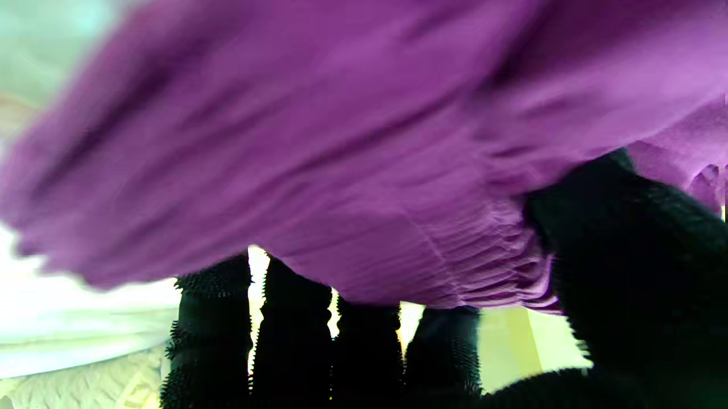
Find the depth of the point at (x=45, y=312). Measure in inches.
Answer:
~11.0 inches
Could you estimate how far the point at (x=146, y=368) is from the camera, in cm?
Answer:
~47.6 centimetres
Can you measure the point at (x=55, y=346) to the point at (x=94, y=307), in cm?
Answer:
~26.3 centimetres
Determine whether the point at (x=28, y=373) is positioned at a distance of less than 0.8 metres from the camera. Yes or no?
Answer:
Yes
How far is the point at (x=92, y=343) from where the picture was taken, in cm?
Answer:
~45.3 centimetres
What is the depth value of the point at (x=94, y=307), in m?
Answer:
~0.286 metres
